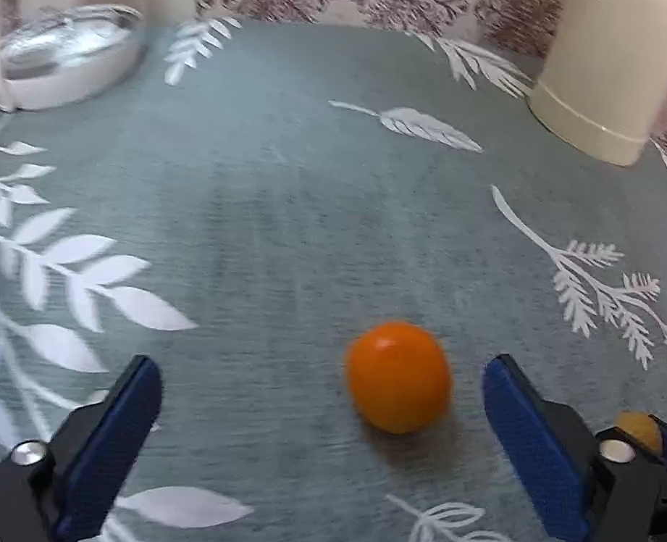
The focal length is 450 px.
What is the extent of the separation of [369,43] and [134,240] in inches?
12.71

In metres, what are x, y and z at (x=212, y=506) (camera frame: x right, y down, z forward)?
(-0.040, 0.081, 0.134)

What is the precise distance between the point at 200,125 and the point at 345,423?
0.696ft

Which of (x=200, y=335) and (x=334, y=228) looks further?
(x=334, y=228)

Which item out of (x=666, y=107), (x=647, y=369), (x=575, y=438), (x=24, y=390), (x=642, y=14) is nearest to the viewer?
(x=575, y=438)

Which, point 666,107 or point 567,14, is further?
point 666,107

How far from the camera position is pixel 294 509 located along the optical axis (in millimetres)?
138

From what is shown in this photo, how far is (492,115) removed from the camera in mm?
342

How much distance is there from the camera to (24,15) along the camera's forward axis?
0.24 m

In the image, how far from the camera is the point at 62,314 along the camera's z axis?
17.1 centimetres

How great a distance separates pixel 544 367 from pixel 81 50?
1.249ft

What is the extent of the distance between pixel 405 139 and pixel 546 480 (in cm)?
25.0

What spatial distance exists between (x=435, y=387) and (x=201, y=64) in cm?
32.2

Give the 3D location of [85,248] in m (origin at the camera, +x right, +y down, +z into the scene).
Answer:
(-0.123, -0.009, 0.197)

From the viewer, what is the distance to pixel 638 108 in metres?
0.30

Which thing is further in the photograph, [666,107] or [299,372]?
[666,107]

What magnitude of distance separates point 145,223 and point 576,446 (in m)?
0.21

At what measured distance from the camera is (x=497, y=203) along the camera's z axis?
0.844 ft

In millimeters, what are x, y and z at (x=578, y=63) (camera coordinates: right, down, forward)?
(210, -171, 306)

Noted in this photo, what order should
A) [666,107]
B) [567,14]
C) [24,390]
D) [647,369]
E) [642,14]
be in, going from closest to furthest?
[24,390], [647,369], [642,14], [567,14], [666,107]

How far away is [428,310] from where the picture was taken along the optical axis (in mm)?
202

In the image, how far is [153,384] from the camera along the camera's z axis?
99 mm

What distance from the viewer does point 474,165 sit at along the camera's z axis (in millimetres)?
280
